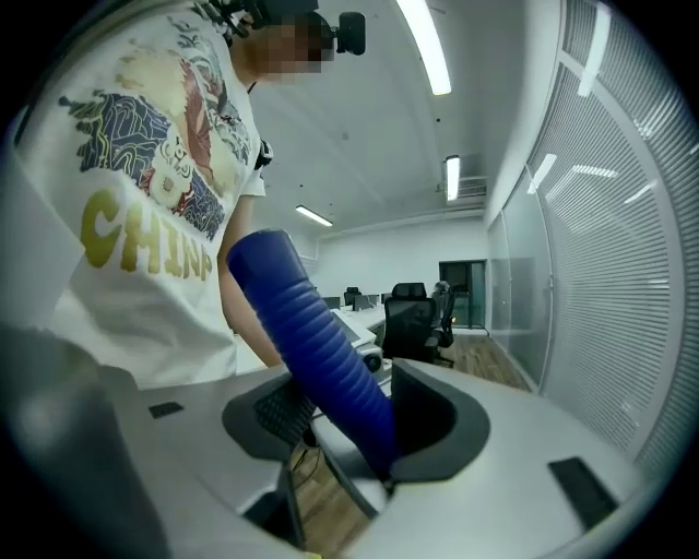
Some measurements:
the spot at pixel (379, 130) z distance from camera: 2152 millimeters
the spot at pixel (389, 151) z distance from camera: 2618 millimeters
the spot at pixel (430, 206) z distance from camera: 3879 millimeters
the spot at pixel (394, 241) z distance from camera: 4453 millimeters
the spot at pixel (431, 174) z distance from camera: 3133 millimeters
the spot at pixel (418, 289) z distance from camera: 1616 millimeters
